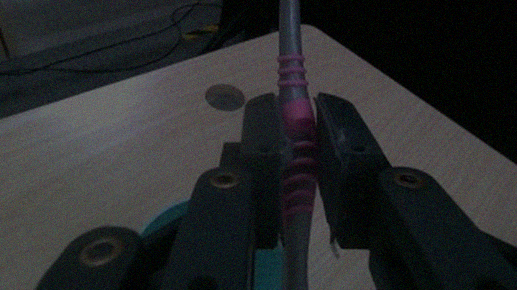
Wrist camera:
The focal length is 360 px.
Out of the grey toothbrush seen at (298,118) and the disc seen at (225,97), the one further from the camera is the disc.
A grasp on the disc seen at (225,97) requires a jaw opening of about 4.7 centimeters.
